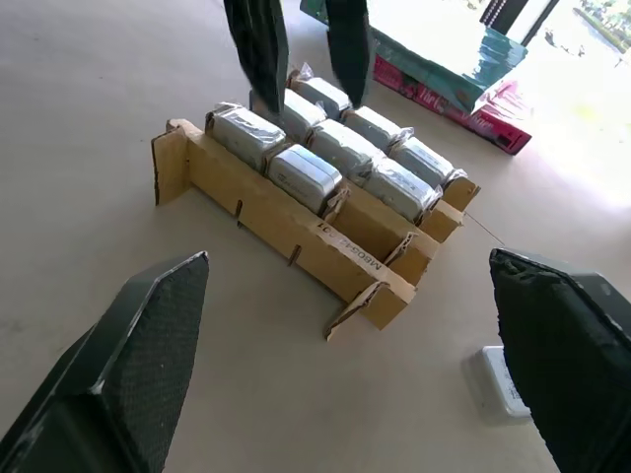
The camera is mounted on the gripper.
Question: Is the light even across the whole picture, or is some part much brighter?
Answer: The light is uneven, with the upper right washed out by brightness.

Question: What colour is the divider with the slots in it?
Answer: It is brown.

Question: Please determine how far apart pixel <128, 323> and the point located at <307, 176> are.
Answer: 0.179 m

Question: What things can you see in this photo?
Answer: There are black gripper parts, a cardboard divider holding silvery-white items, a loose white item and some boxes on a pale surface.

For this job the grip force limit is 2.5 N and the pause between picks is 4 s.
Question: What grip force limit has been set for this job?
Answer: 2.5 N

